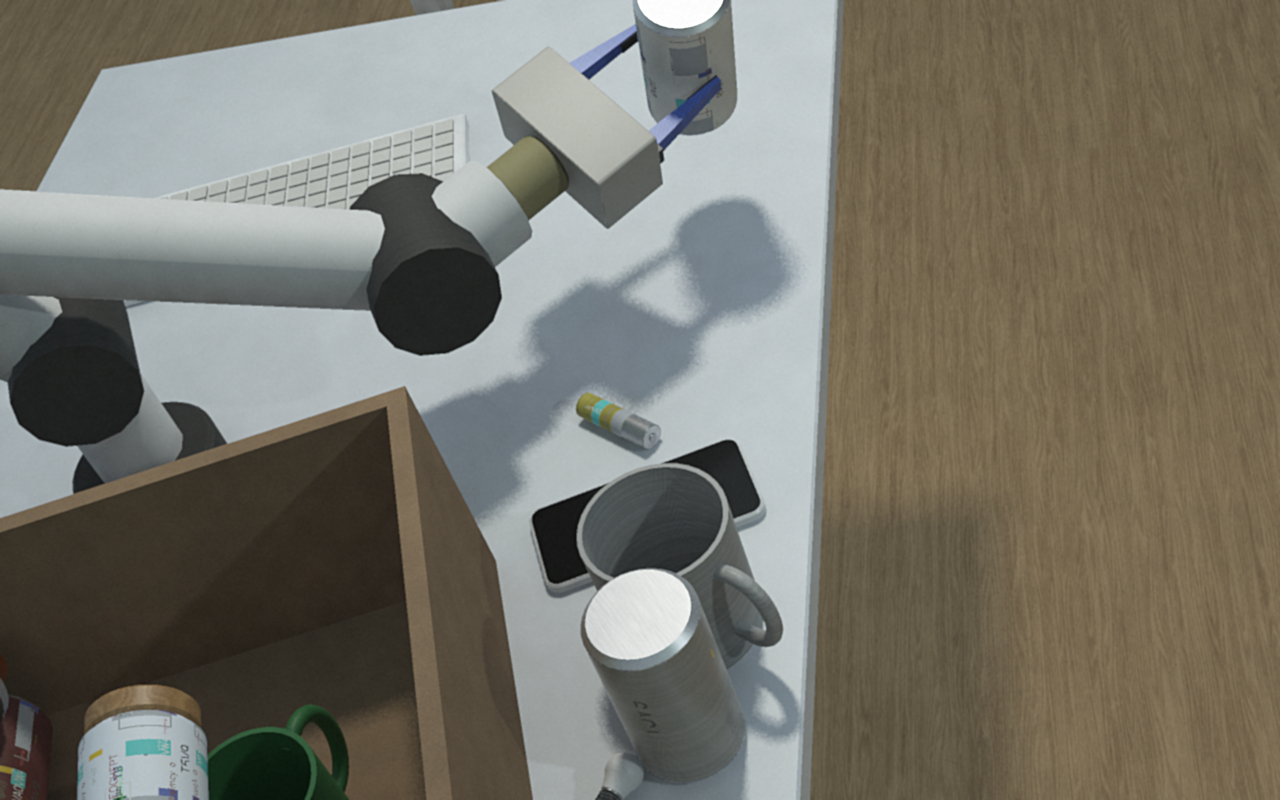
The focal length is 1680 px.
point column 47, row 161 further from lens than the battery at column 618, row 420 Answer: yes
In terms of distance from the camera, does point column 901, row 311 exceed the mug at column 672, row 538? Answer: yes
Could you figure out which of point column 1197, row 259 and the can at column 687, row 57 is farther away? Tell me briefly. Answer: Point column 1197, row 259 is farther.
